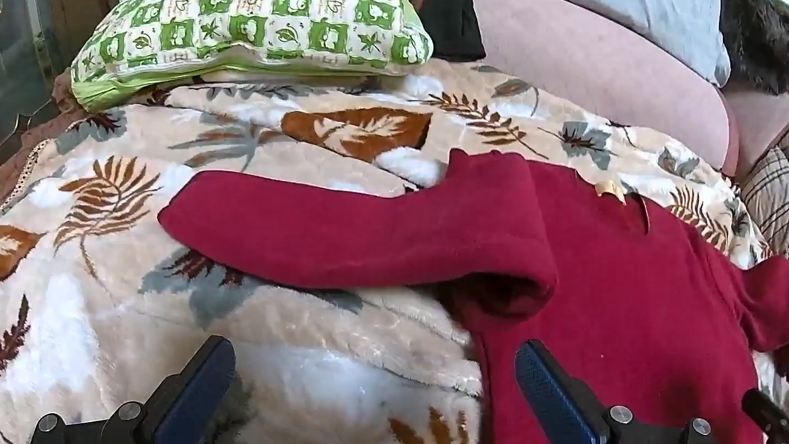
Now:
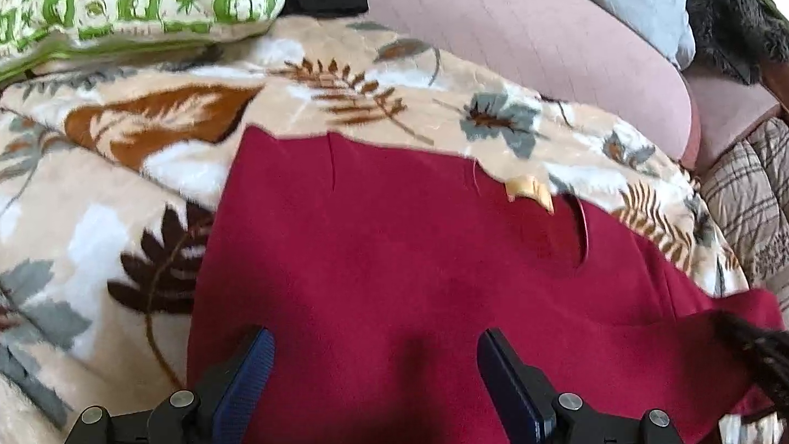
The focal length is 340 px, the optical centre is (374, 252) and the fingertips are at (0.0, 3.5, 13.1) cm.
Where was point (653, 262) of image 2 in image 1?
[697, 244]
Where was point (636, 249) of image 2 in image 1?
[684, 234]
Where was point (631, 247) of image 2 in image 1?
[680, 232]
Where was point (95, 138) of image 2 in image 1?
[322, 136]
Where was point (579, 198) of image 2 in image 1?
[642, 197]
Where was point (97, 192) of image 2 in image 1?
[339, 174]
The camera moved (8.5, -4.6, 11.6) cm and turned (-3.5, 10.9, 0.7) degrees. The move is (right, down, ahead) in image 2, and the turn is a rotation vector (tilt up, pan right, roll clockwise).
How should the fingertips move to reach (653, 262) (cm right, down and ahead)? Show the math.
Same point in image 1: (697, 244)
Lens distortion: too large to triangulate
Depth: about 22.7 cm
Right of the camera: about 24.9 cm
Down from the camera: about 0.9 cm
Offset = (right, down, depth) - fingertips = (24.9, 0.9, 22.7) - (0.0, 3.5, 13.1) = (24.9, -2.6, 9.6) cm
Between the fingers? no
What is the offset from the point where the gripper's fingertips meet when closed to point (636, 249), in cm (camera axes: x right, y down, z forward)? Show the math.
Same point in image 1: (684, 234)
Lens distortion: too large to triangulate
Depth: about 23.3 cm
Right of the camera: about 23.0 cm
Down from the camera: about -0.2 cm
Offset = (right, down, depth) - fingertips = (23.0, -0.2, 23.3) - (0.0, 3.5, 13.1) = (23.0, -3.7, 10.2) cm
Between the fingers? no
